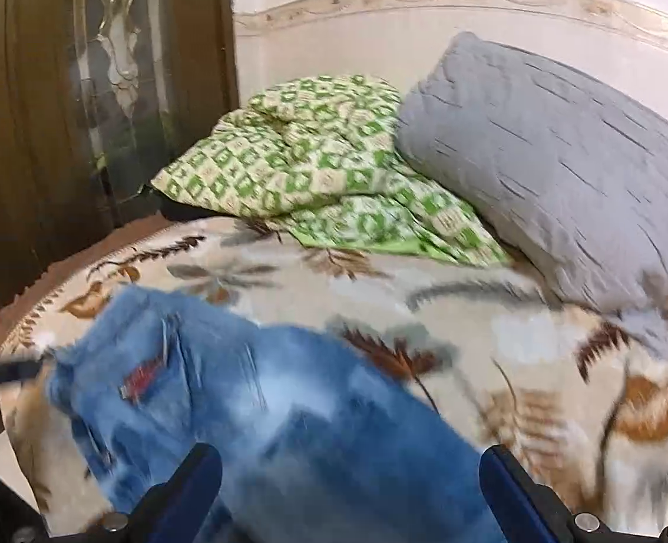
Prompt: What's the distance to pixel (576,525) from the camera position in cm? A rough figure will do.
Response: 5 cm.

Prompt: From where this photo was taken, how far away is pixel (366,536) in cm? A rough figure will do.
Response: 17 cm.

Prompt: 20 cm: is pixel (333,327) farther than that from the camera? Reply YES or NO.
Response: YES.

Prompt: Say whether pixel (523,247) is located less than 20 cm from the camera that shot this. Reply YES or NO.
Response: NO.

Prompt: From where this photo was taken, how far away is pixel (644,251) in cm? A rough figure will do.
Response: 34 cm.

Prompt: Please tell me the depth of pixel (232,145) as seen from the camera. (Unit: cm) A rough figure will do.
Response: 68 cm.

Prompt: How far into the scene is pixel (361,203), counting from the camera in cm? A rough figure will do.
Response: 57 cm.

